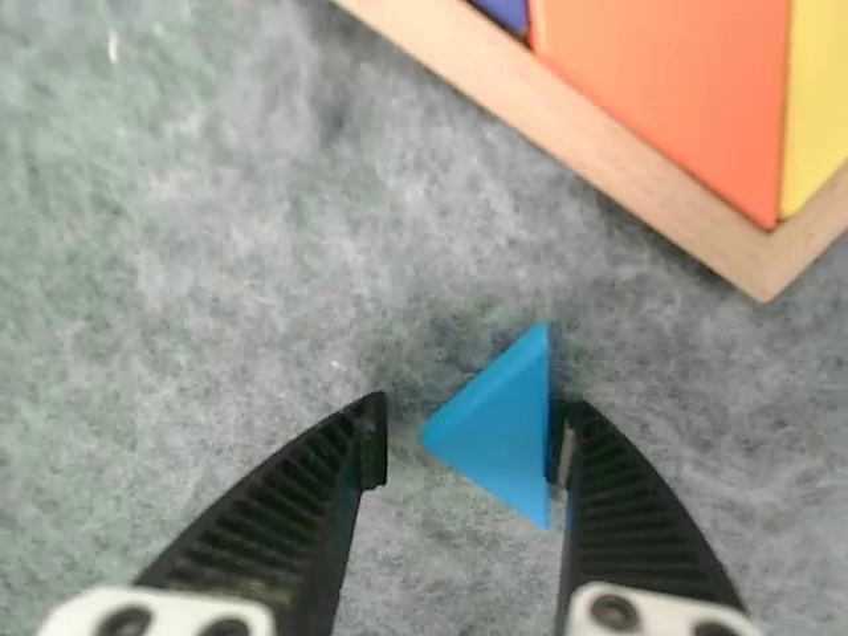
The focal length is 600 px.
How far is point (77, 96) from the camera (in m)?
0.099
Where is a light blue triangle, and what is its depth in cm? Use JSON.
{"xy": [501, 431], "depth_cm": 11.8}
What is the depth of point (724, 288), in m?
0.110
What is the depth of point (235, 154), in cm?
10.2
